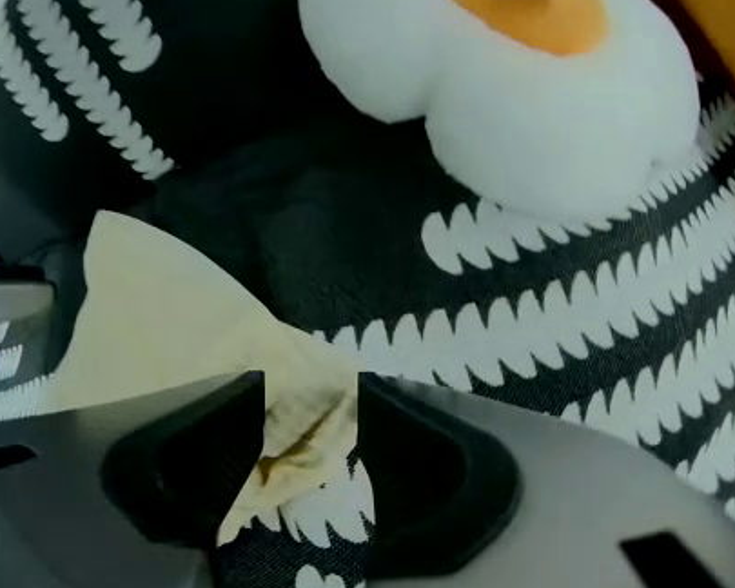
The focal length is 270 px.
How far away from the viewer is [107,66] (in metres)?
0.116

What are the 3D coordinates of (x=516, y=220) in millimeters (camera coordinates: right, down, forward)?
(93, -42, 160)

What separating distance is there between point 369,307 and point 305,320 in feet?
0.125

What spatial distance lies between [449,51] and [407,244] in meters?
0.122

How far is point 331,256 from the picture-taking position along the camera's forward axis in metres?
0.173

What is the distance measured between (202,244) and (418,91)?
0.659ft

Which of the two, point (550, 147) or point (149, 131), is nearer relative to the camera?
point (550, 147)

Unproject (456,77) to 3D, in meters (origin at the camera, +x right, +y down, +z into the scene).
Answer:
(0.060, -0.125, 0.134)

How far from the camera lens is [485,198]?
0.168 metres

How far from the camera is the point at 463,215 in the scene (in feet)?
0.558

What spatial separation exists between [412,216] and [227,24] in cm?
21.1

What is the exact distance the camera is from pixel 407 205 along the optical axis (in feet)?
0.584

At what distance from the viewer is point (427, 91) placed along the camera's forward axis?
0.145m

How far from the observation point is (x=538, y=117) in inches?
5.16

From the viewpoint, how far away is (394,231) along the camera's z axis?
0.575ft

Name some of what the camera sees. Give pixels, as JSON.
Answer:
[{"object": "shorts", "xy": [155, 303]}]

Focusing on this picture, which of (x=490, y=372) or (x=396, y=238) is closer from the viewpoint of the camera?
(x=490, y=372)

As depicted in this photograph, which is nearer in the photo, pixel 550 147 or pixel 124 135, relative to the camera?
pixel 550 147
